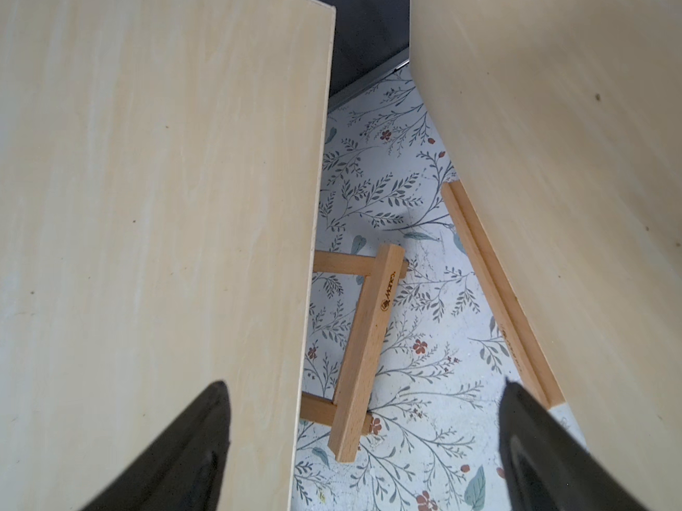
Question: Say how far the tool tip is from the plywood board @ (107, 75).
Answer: 195 mm

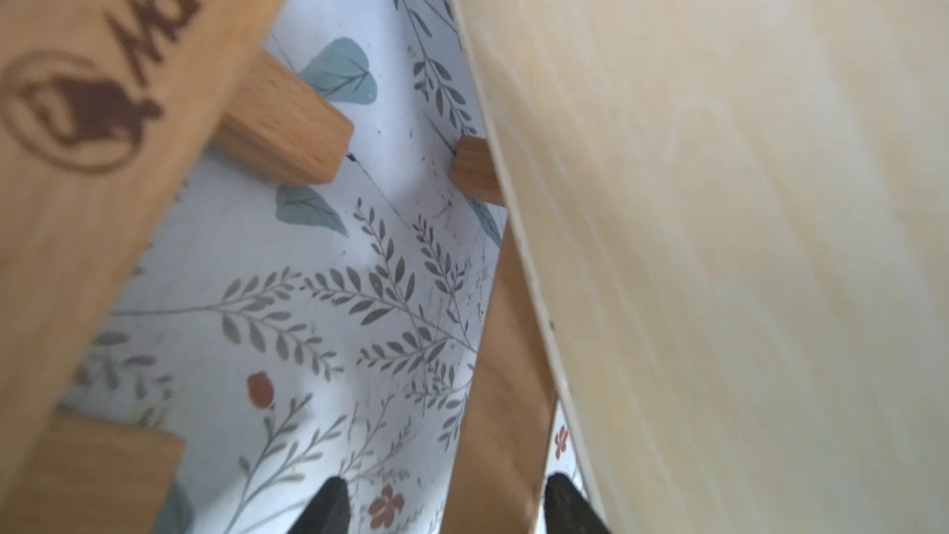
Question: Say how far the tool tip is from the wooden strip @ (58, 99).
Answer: 98 mm

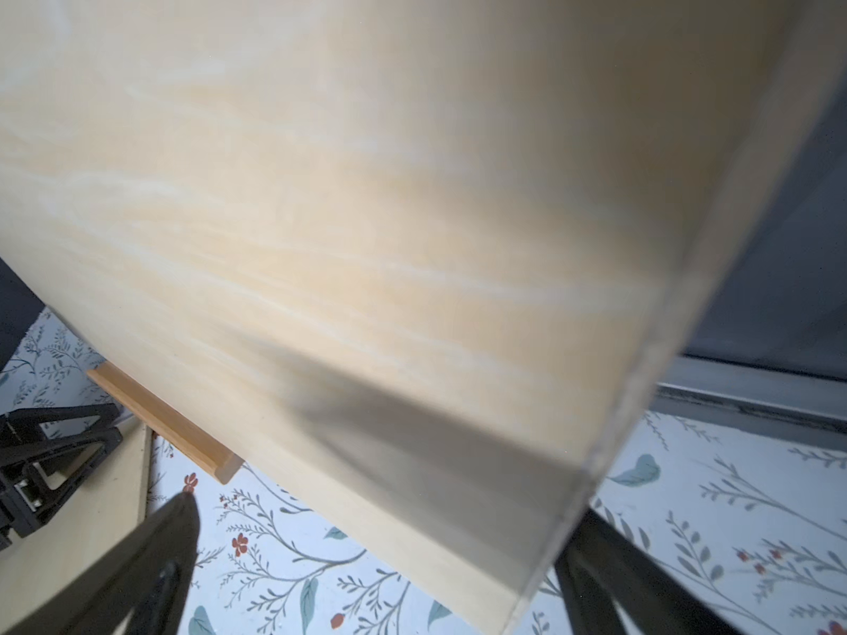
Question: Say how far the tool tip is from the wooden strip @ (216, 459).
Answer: 232 mm

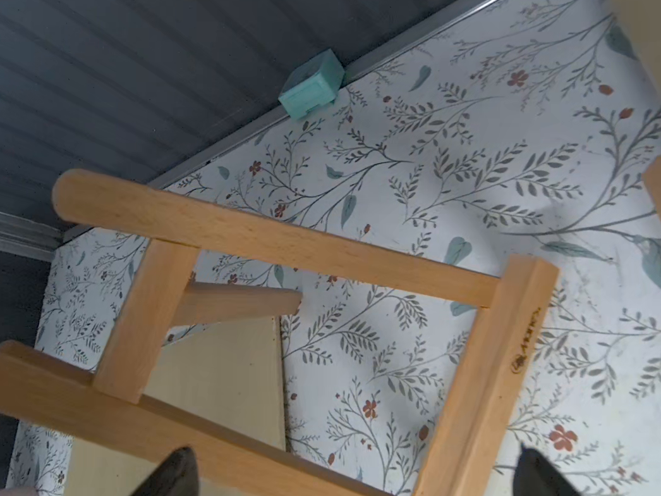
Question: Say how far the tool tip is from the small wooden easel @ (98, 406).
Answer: 121 mm

